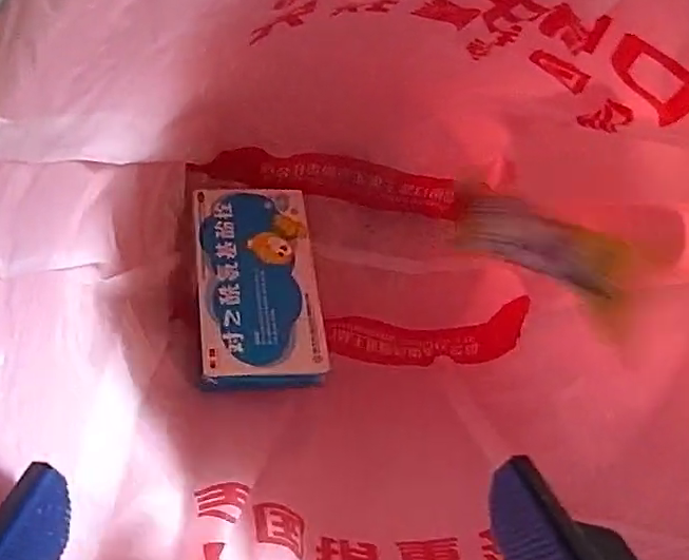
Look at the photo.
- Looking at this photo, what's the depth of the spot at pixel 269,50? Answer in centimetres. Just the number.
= 21.2
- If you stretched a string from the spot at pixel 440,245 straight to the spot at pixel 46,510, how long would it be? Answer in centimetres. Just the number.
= 29.9
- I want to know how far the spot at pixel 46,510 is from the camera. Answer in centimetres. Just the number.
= 10.0
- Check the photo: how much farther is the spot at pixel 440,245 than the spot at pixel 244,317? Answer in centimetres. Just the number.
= 6.2
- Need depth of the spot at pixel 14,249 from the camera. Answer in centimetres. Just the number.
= 11.3
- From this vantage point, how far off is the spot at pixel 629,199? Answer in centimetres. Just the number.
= 24.5
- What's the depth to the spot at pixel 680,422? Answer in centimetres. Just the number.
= 21.8
